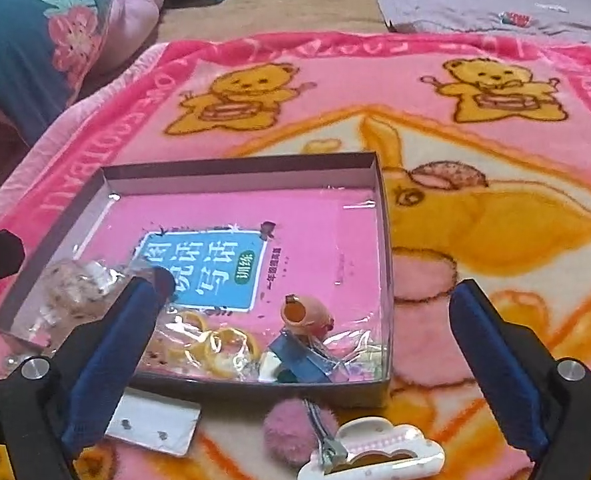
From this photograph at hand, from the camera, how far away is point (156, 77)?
633 mm

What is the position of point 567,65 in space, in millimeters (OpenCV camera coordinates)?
(452, -270, 519)

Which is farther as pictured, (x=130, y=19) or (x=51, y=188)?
(x=130, y=19)

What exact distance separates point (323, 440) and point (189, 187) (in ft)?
0.962

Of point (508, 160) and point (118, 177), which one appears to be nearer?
point (508, 160)

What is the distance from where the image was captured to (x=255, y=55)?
25.95 inches

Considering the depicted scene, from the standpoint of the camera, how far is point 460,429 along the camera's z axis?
21.3 centimetres

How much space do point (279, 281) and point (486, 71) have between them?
0.467 meters

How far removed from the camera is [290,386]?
21.2 centimetres

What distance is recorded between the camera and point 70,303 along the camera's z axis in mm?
243

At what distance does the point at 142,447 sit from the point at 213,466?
0.048 meters

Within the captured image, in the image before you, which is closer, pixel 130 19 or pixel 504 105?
pixel 504 105

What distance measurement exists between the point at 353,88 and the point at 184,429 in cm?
47.5

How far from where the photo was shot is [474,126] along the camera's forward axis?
0.434m

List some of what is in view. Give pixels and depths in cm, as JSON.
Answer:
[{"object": "white cloud-shaped clip", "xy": [373, 464], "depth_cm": 18.7}, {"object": "pink pompom", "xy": [290, 435], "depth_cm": 20.1}]

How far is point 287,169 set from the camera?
384mm

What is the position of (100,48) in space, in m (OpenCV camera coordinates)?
(-0.333, -0.311, 0.578)

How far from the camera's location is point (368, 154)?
363 mm
